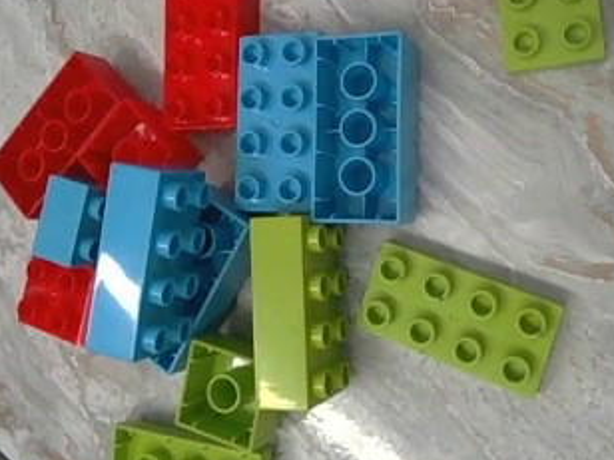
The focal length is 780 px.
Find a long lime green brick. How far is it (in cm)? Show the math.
Position in the image: (473, 323)
Edge pixels: (370, 286), (549, 352)
Span in pixels = √((549 − 370)² + (352 − 286)²) = 191 px
Physical span ≈ 6.2 cm
Depth = focal length × physical span ÷ span in pixels = 780 × 6.2 ÷ 191 = 25.3 cm
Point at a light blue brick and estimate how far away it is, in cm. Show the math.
Position in the image: (66, 239)
Edge pixels: (61, 266), (79, 182)
Span in pixels = √((79 − 61)² + (266 − 182)²) = 86 px
Physical span ≈ 3.2 cm
Depth = focal length × physical span ÷ span in pixels = 780 × 3.2 ÷ 86 = 29.0 cm
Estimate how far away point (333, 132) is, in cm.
27.3
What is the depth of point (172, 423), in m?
0.306
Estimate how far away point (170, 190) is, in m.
0.252
